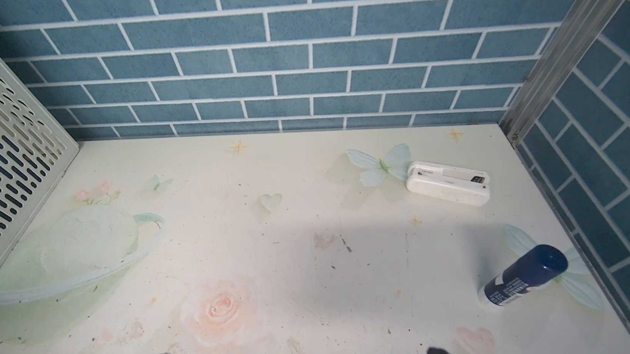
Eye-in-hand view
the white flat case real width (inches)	1.8
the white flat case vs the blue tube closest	blue tube
